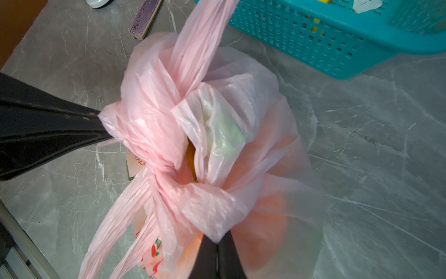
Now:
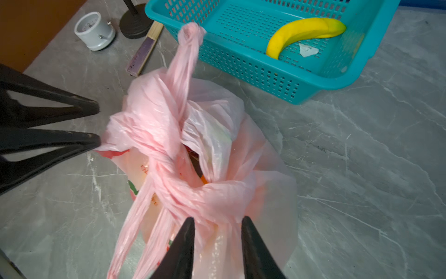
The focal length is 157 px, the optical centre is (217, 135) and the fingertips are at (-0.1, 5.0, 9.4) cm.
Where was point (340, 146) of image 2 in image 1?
[398, 139]
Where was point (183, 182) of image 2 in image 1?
[169, 187]
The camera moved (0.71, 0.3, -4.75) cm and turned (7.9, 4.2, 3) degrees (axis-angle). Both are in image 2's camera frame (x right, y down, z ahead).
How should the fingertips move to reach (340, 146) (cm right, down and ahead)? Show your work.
Same point in image 1: (398, 139)
Lens distortion: small
Corrected for the turn = (398, 139) rotated by (-7.9, -4.2, -3) degrees = (375, 151)
Shift in x = 375 − 340 = 35 px
Pixels from centre = 375 − 217 = 158 px
Depth = (focal length × move right − pixels from centre × move ahead) ÷ shift = (157 × 0.71 − 158 × (-4.75)) ÷ 35 = (111.47 − (-750.5)) ÷ 35 = 861.97 ÷ 35 = 24.6 cm
Right of the camera = (x − centre x) × depth ÷ focal length = (340 − 217) × 24.6 ÷ 157 = 19.3 cm
Down from the camera = (y − centre y) × depth ÷ focal length = (146 − 135) × 24.6 ÷ 157 = 1.7 cm
Offset = (right, down, depth) − fingertips = (19.3, 1.7, 24.6) − (-0.1, 5.0, 9.4) = (19.4, -3.3, 15.2) cm
Would closing now pinch that exact spot? no
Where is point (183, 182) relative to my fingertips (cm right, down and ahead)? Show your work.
Same point in image 1: (169, 187)
Lens distortion: small
Corrected for the turn = (169, 187) rotated by (-7.9, -4.2, -3) degrees = (156, 217)
Shift in y = 217 − 182 = 35 px
Pixels from centre = 217 − 135 = 82 px
Depth = (focal length × move down − pixels from centre × move ahead) ÷ shift = (157 × 0.3 − 82 × (-4.75)) ÷ 35 = (47.1 − (-389.5)) ÷ 35 = 436.6 ÷ 35 = 12.5 cm
Right of the camera ≈ -2.8 cm
Down from the camera ≈ 3.5 cm
Offset = (right, down, depth) − fingertips = (-2.8, 3.5, 12.5) − (-0.1, 5.0, 9.4) = (-2.7, -1.5, 3.1) cm
Would closing now pinch that exact spot? no
